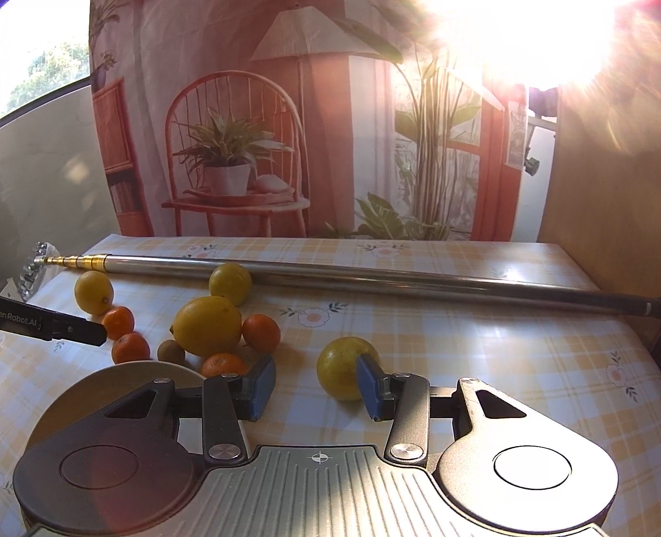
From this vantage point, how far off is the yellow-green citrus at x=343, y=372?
207 mm

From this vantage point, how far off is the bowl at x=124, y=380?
220 mm

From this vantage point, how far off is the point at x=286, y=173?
714 mm

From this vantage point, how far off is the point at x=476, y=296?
298 mm

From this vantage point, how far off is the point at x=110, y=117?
709 mm

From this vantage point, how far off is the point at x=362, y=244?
455 mm

